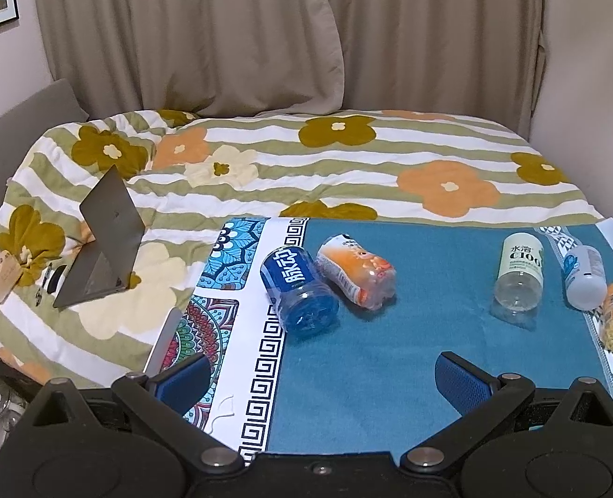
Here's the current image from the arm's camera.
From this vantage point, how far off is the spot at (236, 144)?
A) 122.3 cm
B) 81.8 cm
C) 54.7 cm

A) 122.3 cm

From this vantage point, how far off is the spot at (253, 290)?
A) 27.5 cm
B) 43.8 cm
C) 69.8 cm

B) 43.8 cm

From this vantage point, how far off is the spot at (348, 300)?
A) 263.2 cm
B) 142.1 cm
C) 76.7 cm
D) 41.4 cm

D) 41.4 cm

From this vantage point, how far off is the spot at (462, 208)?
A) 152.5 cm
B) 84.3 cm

B) 84.3 cm

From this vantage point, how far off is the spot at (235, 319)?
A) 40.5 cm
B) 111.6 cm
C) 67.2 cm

A) 40.5 cm

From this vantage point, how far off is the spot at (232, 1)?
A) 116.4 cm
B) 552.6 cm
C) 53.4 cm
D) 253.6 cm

A) 116.4 cm

